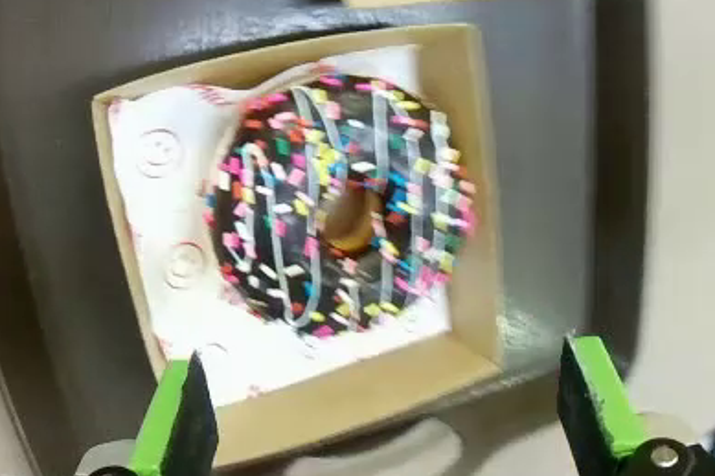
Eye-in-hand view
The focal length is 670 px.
Operator: Is the breadth of the donut at (339,193) smaller than 20 centimetres? (yes/no)
Robot: yes
Operator: If I'm looking through this camera, how far away is the donut at (339,193)?
Robot: 23.1 centimetres
